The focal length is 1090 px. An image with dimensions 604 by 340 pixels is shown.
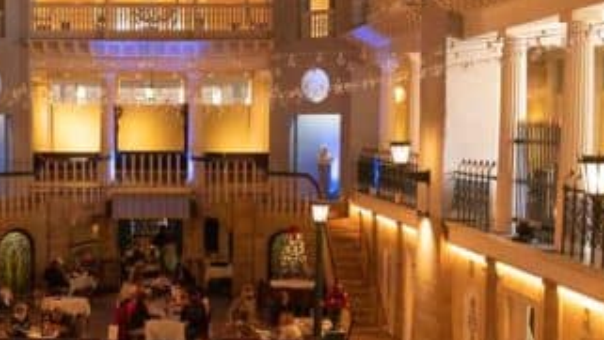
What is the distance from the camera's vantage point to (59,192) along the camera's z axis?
25.3 m

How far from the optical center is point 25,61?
27.2 metres

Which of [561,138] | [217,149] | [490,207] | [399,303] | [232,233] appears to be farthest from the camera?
[217,149]

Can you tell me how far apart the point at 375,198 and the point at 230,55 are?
7.02 meters

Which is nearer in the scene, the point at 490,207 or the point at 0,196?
the point at 490,207

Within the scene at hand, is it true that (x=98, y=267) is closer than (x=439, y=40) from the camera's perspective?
No

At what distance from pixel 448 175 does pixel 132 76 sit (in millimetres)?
15789

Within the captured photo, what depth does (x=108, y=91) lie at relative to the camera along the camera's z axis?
2795 cm

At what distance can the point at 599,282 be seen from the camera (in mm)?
12139

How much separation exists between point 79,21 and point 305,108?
20.6 feet

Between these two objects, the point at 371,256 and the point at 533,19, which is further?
the point at 371,256

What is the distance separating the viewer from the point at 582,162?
38.5 ft

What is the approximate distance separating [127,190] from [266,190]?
332cm

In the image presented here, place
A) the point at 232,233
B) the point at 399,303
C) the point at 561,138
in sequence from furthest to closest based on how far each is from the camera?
the point at 232,233, the point at 399,303, the point at 561,138

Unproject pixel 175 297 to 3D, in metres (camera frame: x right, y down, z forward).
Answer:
(-2.38, 2.42, 20.38)

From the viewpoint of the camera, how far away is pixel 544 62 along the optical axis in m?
21.8

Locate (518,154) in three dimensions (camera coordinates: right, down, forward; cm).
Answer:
(300, -20, 1585)

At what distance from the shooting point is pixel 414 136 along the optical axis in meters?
22.8

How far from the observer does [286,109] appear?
1100 inches

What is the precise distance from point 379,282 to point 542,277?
9.80 meters

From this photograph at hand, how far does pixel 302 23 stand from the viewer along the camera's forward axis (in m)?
27.9

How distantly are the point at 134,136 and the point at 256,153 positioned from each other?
3746 millimetres

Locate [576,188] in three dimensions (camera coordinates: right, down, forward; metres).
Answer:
(3.14, 0.23, 13.12)
